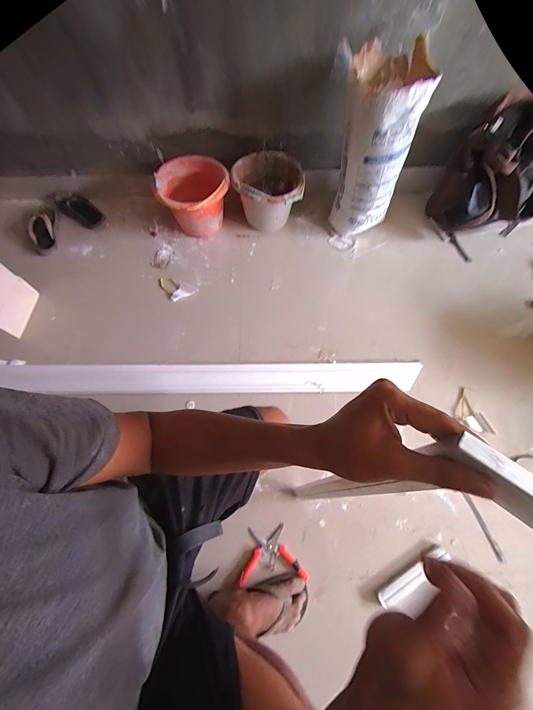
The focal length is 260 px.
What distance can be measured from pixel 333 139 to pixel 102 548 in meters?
1.383

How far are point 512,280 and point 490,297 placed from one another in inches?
6.03

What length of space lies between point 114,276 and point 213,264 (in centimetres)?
47.9

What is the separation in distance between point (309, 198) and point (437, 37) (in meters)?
0.594

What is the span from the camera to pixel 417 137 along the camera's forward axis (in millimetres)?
1110

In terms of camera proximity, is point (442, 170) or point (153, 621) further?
point (442, 170)

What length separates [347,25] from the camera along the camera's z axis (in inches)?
32.92

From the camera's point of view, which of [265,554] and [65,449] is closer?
[65,449]

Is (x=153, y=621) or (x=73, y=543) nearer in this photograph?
(x=73, y=543)

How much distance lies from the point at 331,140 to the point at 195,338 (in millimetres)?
963

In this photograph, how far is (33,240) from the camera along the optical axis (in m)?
1.207

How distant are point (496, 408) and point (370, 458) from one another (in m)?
0.934

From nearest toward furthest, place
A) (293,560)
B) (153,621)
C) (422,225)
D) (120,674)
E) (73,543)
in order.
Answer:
(73,543) < (120,674) < (153,621) < (293,560) < (422,225)

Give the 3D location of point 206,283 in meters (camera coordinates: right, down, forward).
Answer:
(-0.245, -0.294, 1.069)

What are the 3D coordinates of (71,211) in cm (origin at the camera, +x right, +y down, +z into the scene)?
(-94.5, -69.6, 126.3)

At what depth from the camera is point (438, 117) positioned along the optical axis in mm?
1039

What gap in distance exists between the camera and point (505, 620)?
0.546 feet

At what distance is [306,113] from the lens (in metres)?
1.094

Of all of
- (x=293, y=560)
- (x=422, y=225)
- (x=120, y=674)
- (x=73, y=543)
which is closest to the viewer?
(x=73, y=543)

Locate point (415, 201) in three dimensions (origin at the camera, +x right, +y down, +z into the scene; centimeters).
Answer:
(74.5, -76.6, 129.9)

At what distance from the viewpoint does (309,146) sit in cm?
107.7

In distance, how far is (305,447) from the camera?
0.846 ft

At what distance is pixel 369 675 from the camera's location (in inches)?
7.75
